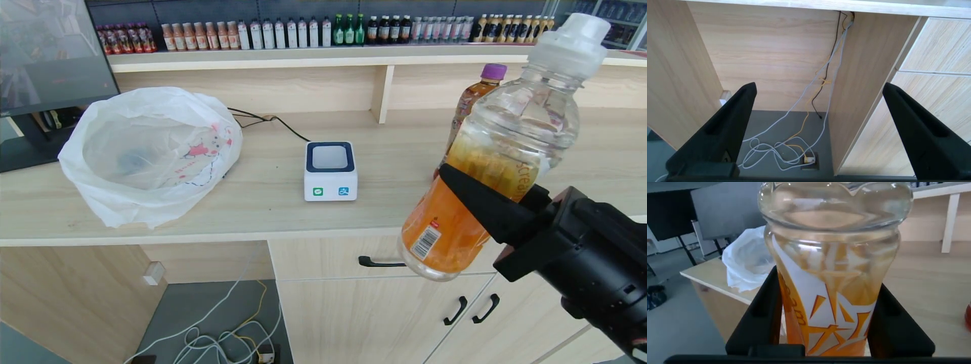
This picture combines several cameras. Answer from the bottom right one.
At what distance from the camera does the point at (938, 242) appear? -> 19.5 in or so.
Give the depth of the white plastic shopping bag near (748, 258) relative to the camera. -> The depth is 26.0 in.
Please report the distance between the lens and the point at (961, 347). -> Estimated at 9.0 in.
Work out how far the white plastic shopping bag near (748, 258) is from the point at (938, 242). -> I'd say 25.8 in.
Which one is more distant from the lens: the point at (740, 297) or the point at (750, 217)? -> The farther one is the point at (750, 217).
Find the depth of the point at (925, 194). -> Close to 17.1 in.
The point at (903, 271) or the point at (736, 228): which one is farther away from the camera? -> The point at (736, 228) is deeper.
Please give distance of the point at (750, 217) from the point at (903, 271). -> Roughly 29.7 in.
